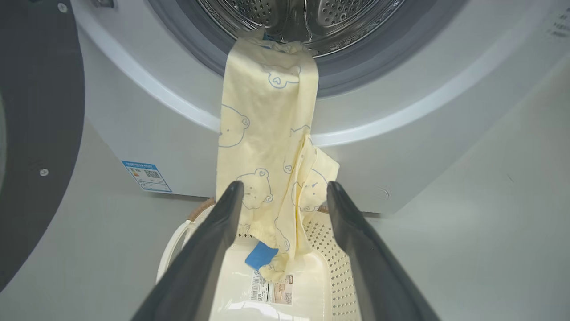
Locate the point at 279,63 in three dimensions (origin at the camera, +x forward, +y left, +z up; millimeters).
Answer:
(284, 5, 121)

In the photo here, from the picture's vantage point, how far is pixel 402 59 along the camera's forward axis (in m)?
0.237

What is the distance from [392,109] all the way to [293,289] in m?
0.352

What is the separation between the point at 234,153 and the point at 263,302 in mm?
277

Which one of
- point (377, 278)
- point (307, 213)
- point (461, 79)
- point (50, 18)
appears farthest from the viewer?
point (307, 213)

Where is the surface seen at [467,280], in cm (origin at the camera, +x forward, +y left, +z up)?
(44.3, -39.1, -26.6)

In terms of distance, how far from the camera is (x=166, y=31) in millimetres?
227

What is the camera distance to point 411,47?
0.732ft

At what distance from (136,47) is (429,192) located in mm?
691

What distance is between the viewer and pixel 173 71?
0.265m

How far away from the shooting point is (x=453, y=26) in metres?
0.207

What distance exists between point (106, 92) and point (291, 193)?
11.02 inches

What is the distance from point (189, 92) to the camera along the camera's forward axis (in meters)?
0.287

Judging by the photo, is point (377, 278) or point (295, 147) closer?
point (377, 278)

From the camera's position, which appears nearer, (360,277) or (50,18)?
(360,277)

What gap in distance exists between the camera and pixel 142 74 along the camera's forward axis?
0.261 meters

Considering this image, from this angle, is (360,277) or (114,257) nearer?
(360,277)

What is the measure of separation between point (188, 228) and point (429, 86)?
0.384 metres

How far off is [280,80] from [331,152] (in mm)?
141

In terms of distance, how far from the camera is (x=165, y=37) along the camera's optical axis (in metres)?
0.232

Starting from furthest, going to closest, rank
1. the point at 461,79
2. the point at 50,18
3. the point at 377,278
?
the point at 461,79 → the point at 50,18 → the point at 377,278

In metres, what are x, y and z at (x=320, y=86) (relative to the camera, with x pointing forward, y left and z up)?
(0.269, -0.046, 0.086)

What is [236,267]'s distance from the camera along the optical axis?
41.8 centimetres
